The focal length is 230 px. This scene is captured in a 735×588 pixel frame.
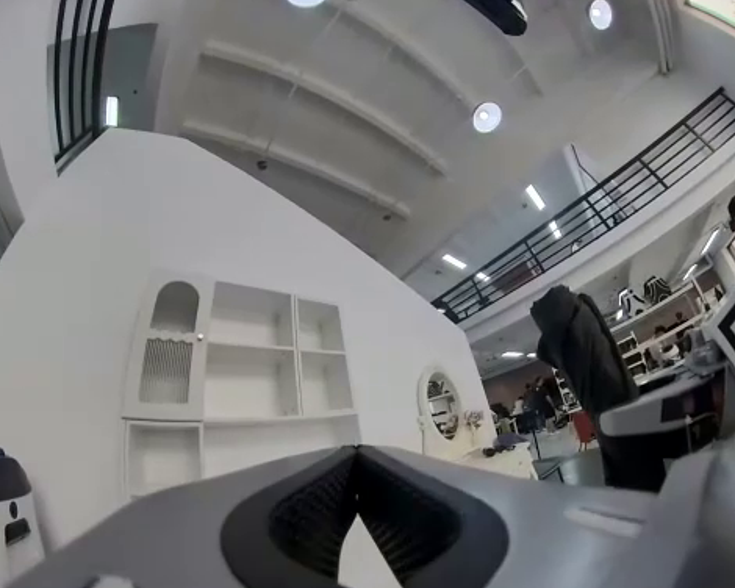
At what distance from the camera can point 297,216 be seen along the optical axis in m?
2.048

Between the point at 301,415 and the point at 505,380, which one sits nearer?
the point at 301,415

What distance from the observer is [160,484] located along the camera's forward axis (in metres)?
0.566

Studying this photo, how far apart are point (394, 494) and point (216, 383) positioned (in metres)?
1.201

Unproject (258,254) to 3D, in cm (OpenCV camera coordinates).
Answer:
(-73.6, -28.8, 153.7)

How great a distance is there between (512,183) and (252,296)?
644.9 centimetres

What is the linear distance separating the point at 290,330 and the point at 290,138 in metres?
4.834

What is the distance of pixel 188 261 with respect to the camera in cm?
118.1

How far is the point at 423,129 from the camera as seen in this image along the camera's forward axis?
15.367ft

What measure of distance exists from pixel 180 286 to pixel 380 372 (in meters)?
1.317

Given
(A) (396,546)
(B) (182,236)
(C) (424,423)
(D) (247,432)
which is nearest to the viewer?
(A) (396,546)

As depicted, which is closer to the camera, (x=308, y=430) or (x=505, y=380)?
(x=308, y=430)

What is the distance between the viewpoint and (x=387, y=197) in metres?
5.915

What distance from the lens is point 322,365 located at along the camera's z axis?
129.9cm

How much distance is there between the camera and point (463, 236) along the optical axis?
6167mm

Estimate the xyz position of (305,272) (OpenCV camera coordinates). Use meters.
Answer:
(-0.451, -0.161, 1.713)

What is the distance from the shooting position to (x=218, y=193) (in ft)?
5.320

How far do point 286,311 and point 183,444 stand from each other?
81.7 centimetres

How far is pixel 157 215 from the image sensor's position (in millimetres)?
1201

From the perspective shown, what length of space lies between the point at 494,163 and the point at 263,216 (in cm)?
558.3

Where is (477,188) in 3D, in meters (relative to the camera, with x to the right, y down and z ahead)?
(2.681, -2.647, 5.437)

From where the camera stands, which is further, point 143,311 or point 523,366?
point 523,366

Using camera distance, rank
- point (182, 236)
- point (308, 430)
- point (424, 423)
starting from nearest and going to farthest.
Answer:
point (308, 430) < point (182, 236) < point (424, 423)
